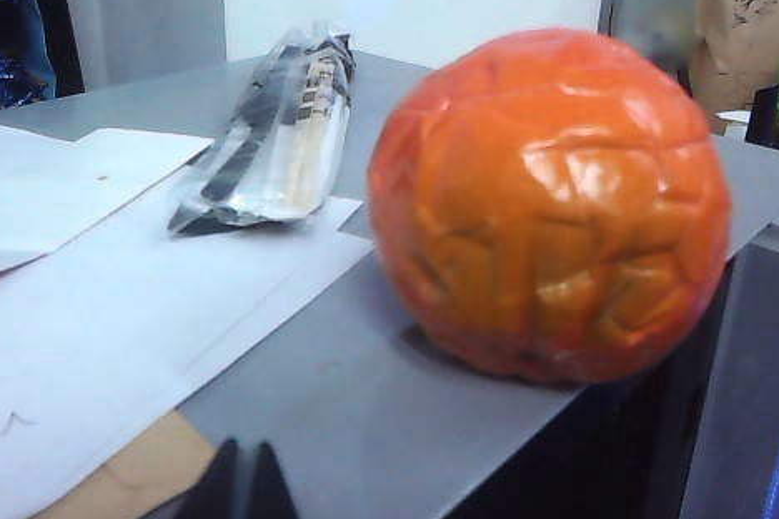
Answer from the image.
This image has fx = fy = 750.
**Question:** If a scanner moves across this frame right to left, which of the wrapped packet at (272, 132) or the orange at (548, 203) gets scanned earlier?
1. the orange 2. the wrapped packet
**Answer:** 1. the orange

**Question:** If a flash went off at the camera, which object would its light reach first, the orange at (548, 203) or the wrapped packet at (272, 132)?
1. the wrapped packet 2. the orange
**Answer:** 2. the orange

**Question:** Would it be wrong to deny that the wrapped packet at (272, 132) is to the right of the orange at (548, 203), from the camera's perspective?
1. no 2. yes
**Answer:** 1. no

